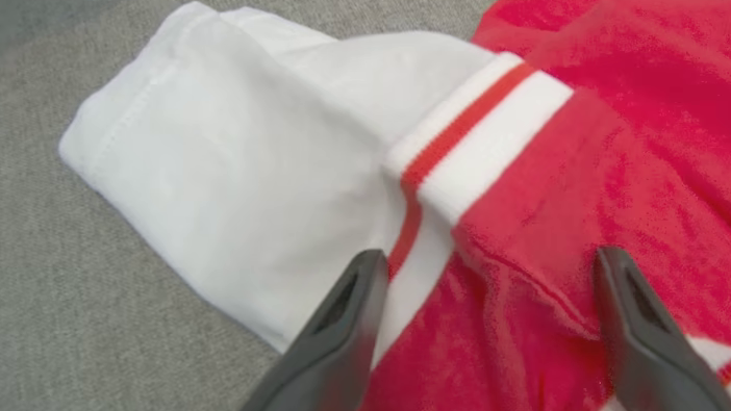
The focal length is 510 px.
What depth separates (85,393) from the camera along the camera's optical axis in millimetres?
155

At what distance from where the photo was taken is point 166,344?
0.518ft

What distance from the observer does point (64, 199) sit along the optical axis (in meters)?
0.188

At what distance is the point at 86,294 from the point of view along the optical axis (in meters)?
0.171

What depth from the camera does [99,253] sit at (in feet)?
0.579

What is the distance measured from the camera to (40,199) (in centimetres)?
18.9

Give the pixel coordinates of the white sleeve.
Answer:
(254, 135)

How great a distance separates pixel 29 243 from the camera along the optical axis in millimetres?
182

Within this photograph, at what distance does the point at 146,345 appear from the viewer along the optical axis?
0.521 feet

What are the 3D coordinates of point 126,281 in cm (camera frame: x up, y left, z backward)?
(-2.3, 6.9, -17.0)

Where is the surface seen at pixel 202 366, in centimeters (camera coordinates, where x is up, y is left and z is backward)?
(-4.4, 4.3, -15.2)
